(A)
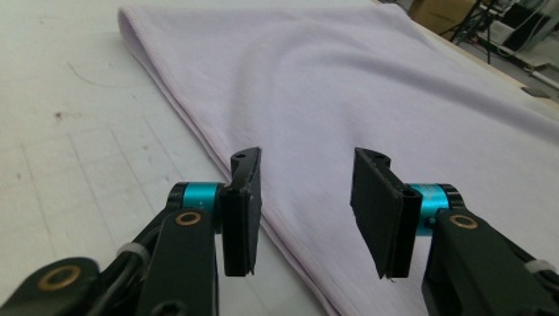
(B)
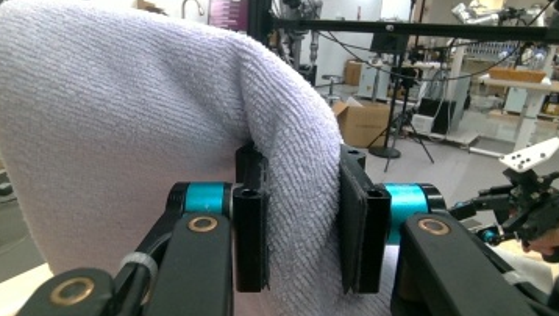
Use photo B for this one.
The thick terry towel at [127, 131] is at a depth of 3.5 inches.
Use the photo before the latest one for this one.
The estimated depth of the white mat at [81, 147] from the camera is 5.9 inches.
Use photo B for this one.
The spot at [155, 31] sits 3.4 inches from the camera.
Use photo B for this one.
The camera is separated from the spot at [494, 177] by 99.7 inches.
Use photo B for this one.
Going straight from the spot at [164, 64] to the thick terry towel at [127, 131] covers 0.8 inches.
